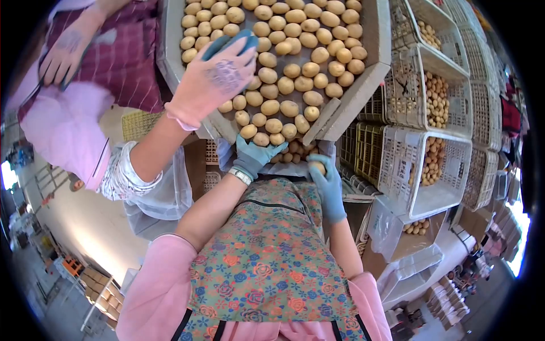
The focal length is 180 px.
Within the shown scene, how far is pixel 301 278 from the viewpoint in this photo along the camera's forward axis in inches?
9.64

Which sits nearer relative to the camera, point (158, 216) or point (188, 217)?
point (188, 217)

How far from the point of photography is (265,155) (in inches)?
19.83

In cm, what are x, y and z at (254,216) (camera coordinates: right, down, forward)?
(-2.9, 10.2, 42.3)

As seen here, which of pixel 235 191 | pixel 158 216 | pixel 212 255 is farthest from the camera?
pixel 158 216

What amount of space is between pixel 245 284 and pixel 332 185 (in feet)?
1.002

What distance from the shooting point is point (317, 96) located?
0.443 m

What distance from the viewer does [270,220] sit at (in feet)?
1.340

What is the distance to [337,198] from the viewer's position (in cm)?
41.1

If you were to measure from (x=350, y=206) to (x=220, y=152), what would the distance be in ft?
2.493

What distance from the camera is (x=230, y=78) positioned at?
198 millimetres

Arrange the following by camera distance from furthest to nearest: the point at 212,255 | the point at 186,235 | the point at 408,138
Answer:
1. the point at 408,138
2. the point at 186,235
3. the point at 212,255

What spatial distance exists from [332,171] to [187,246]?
36.4cm

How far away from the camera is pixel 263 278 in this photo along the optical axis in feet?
0.755

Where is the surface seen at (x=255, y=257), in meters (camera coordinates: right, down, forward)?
(-0.018, 0.137, 0.269)

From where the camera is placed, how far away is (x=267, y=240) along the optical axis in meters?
0.317

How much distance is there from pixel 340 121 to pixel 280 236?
30.4 centimetres

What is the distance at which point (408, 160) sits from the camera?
1.768ft

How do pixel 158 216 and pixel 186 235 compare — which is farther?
pixel 158 216

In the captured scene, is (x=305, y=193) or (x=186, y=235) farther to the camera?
(x=305, y=193)

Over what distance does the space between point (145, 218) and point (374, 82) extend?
136.2cm

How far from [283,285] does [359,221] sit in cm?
75.2

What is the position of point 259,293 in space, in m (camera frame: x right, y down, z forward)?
(-0.009, 0.167, 0.205)
